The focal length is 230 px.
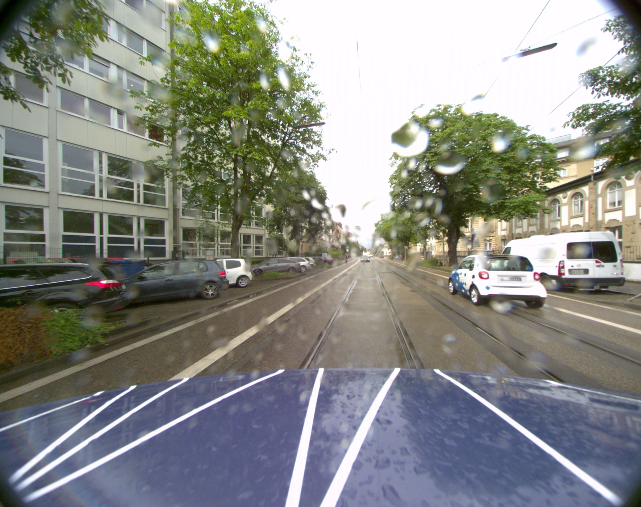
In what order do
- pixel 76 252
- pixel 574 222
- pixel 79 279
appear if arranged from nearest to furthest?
pixel 79 279 → pixel 76 252 → pixel 574 222

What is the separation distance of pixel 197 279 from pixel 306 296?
4.00 metres

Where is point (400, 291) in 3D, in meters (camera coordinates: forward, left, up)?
(10.01, -3.51, -1.56)

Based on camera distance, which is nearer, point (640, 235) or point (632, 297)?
point (632, 297)

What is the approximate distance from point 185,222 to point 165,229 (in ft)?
15.7

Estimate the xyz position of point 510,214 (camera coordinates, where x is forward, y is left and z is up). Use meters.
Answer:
(16.39, -13.71, 3.02)

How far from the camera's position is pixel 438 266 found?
28.8 m

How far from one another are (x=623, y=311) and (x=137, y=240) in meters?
23.2

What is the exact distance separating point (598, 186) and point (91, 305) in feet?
104

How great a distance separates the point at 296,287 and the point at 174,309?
5.76 m

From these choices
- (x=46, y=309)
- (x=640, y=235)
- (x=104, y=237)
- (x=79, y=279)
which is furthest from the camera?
(x=640, y=235)

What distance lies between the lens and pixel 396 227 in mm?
50245

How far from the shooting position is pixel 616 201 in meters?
17.5

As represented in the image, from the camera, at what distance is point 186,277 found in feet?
29.4

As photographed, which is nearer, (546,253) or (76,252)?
(546,253)

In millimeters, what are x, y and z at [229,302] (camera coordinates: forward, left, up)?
(8206, 3375, -1680)

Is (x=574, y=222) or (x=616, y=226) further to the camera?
(x=574, y=222)

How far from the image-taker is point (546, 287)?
5211mm

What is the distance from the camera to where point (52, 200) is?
1209cm

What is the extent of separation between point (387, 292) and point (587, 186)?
23.8 meters

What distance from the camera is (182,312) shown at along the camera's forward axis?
22.5ft

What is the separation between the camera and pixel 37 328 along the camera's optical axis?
12.1 ft

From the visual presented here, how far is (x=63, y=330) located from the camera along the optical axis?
3959mm
